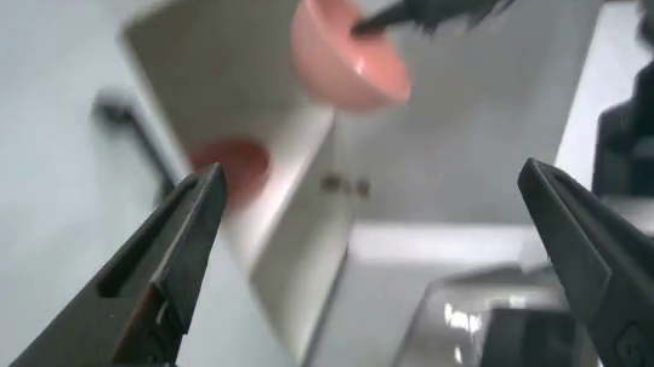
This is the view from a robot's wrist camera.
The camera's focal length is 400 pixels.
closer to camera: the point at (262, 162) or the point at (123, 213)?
the point at (123, 213)
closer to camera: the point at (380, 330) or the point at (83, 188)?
the point at (83, 188)
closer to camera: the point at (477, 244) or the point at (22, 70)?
the point at (22, 70)
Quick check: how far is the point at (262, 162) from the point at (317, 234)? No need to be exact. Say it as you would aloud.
thirty-two centimetres
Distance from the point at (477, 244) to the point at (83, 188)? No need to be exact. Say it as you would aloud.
ninety-two centimetres
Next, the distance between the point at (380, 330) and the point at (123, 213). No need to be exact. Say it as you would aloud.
sixty-eight centimetres
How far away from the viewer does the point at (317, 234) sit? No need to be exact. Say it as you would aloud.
eighty-seven centimetres
